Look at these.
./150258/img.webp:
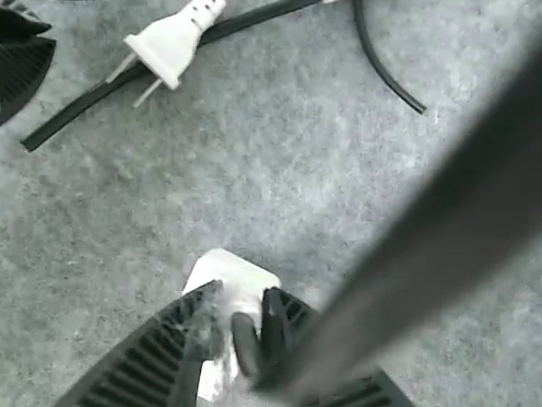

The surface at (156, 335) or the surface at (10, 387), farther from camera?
In terms of distance to the camera, between the surface at (156, 335) and the surface at (10, 387) the larger belongs to the surface at (10, 387).

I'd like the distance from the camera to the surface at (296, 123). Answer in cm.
The scene depth at the surface at (296, 123) is 20.3 cm.

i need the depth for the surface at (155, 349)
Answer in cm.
The surface at (155, 349) has a depth from the camera of 10.2 cm.

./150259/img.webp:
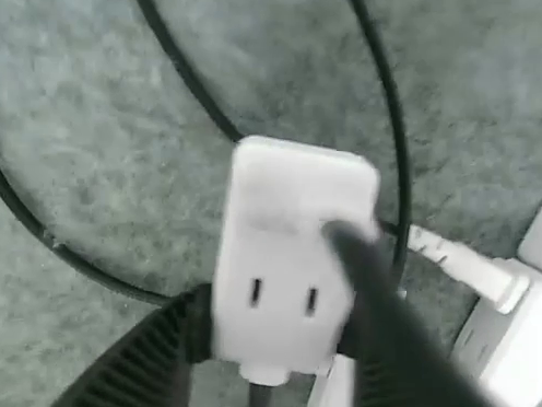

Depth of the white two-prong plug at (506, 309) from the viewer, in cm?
The range from the camera to the white two-prong plug at (506, 309) is 16.1 cm.

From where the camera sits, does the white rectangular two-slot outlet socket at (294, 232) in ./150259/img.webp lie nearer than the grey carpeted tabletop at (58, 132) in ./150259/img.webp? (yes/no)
Yes.

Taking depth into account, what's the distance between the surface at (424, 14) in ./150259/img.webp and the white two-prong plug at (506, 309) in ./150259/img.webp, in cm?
The distance from the surface at (424, 14) in ./150259/img.webp to the white two-prong plug at (506, 309) in ./150259/img.webp is 9.8 cm.

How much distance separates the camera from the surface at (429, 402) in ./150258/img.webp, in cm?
The distance from the camera to the surface at (429, 402) in ./150258/img.webp is 19.7 cm.

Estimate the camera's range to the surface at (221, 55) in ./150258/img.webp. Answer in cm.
The camera sees the surface at (221, 55) in ./150258/img.webp at a depth of 20.6 cm.

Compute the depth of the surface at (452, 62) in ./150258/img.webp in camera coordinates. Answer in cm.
The surface at (452, 62) in ./150258/img.webp lies at roughly 20.5 cm from the camera.

